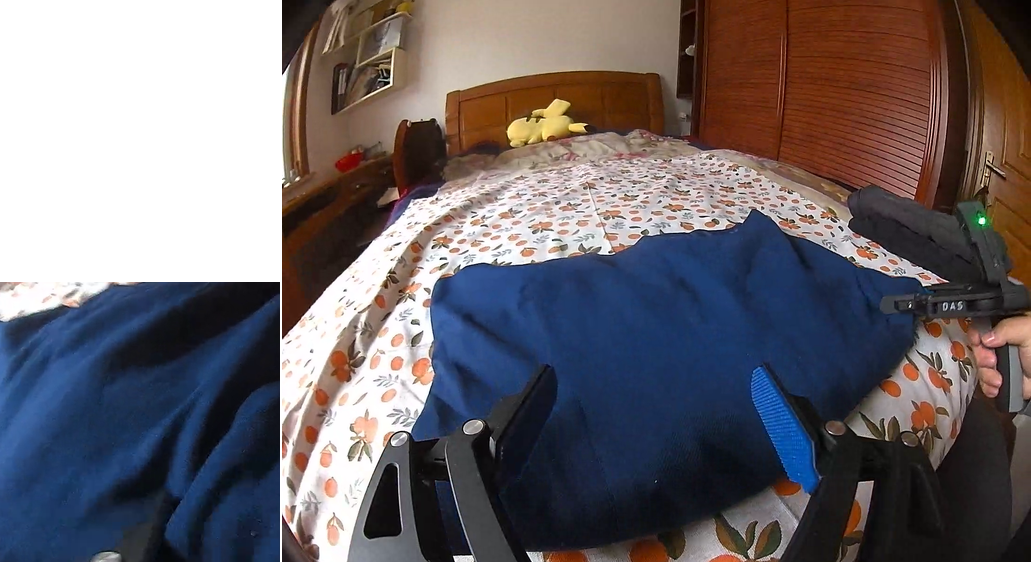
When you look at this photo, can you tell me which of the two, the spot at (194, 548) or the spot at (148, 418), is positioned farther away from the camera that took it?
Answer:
My answer is the spot at (148, 418).
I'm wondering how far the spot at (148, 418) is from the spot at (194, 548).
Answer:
Estimated: 3.0 inches.
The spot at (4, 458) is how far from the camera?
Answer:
Its depth is about 7.3 inches.
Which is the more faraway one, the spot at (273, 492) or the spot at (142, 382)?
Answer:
That's the spot at (142, 382).
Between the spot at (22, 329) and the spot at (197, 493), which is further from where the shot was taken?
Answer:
The spot at (22, 329), by depth.
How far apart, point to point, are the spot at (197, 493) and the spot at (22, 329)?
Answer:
About 11.8 inches apart.
